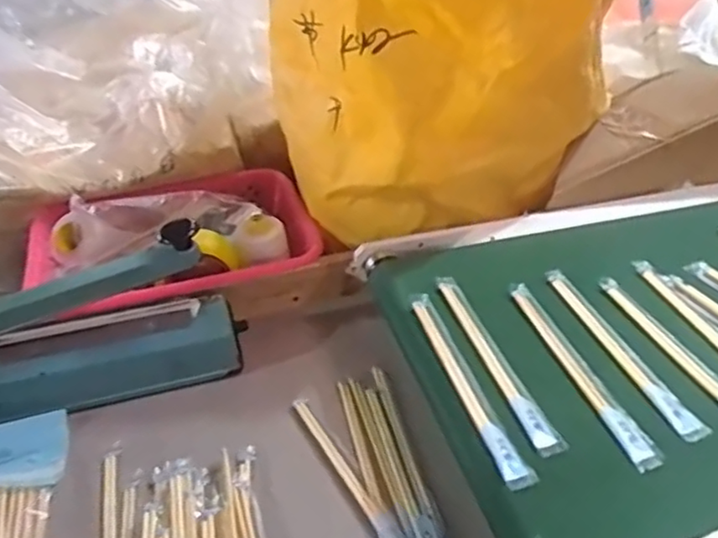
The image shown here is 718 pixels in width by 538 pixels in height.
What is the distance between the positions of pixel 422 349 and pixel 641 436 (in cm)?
20.4

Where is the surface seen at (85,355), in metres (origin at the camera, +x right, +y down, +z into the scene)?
(-0.285, 0.090, 0.656)

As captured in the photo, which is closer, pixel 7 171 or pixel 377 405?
pixel 377 405

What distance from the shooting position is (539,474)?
1.619 feet

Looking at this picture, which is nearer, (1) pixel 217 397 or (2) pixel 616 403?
(2) pixel 616 403

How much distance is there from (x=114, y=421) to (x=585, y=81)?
0.624 m

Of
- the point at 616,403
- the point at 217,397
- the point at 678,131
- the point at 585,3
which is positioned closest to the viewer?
the point at 616,403

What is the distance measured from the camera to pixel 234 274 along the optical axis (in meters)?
0.753

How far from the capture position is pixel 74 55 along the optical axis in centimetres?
101.7

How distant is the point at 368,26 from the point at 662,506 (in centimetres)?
48.5

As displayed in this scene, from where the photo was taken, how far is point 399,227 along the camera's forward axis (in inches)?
31.10

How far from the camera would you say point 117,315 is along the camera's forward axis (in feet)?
2.250

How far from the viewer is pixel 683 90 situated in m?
0.799

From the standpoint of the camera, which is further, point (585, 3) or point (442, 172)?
point (442, 172)

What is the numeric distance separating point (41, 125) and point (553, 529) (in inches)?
33.17

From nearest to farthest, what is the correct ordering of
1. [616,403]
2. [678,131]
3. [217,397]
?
[616,403]
[217,397]
[678,131]

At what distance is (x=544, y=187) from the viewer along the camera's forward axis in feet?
2.614

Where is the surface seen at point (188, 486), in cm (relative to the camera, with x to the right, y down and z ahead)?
(-15.6, 19.9, 57.8)

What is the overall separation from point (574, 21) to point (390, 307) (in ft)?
1.112

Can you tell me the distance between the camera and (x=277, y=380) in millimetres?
702

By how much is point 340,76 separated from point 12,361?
450 millimetres

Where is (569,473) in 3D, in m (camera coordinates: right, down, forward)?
(0.164, 0.158, 0.496)

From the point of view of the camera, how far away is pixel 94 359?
66.0 cm
